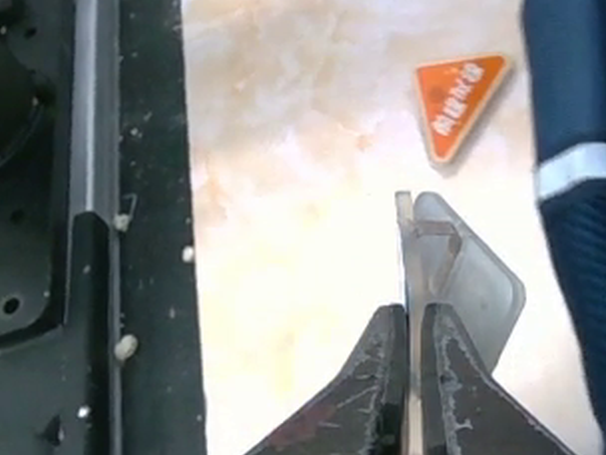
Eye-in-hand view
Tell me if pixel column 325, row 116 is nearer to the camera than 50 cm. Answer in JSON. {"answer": true}
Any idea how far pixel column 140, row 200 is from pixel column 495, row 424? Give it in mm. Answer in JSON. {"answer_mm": 293}
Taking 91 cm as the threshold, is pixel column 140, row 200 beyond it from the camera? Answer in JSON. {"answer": false}
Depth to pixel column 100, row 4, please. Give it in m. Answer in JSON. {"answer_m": 0.435}
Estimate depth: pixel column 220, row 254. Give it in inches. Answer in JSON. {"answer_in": 12.6}
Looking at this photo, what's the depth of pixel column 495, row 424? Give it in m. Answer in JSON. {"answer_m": 0.092}
